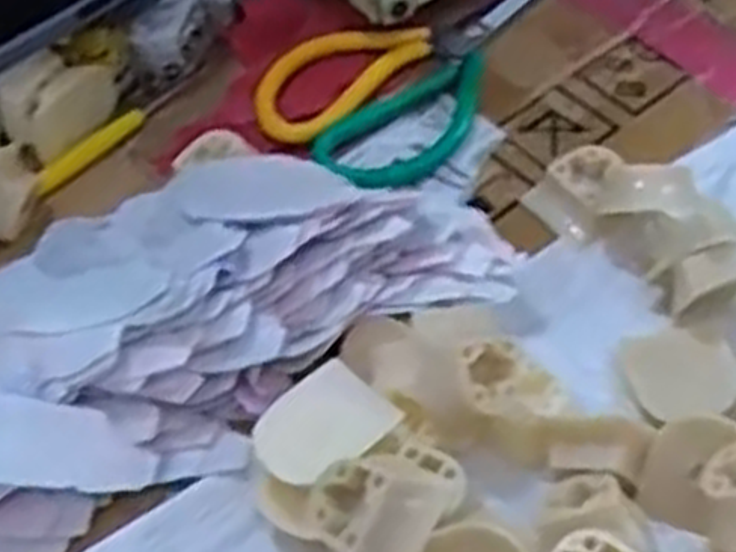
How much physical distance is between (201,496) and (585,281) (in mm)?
188

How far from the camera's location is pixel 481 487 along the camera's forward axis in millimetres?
477

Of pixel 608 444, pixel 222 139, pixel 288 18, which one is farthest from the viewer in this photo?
pixel 288 18

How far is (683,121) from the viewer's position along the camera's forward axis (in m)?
0.583

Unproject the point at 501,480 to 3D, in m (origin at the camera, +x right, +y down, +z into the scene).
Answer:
(0.053, 0.080, 0.477)

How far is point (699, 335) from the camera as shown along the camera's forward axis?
48.9 cm

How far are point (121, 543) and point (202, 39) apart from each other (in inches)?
10.78

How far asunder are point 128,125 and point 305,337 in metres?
0.193

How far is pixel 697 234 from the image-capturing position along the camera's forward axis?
497mm

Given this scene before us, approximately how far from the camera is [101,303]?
0.476 metres

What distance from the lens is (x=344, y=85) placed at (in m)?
0.608

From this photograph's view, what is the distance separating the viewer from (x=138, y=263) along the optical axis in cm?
48.8

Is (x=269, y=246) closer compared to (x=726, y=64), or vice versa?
(x=269, y=246)

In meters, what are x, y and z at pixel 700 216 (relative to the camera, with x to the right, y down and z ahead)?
(0.142, -0.025, 0.502)

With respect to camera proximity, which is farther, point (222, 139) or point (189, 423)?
point (222, 139)

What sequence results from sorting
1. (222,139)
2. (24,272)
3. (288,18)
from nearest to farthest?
(24,272) → (222,139) → (288,18)

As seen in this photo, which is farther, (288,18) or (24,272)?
(288,18)

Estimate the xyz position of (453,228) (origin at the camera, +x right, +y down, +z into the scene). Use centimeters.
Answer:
(3.5, -1.9, 48.6)

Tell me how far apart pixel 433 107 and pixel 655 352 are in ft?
0.601

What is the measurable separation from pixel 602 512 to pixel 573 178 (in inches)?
7.20

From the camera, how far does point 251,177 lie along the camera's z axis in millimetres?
530

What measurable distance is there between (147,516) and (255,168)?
16.1 centimetres

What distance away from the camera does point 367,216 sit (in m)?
0.475
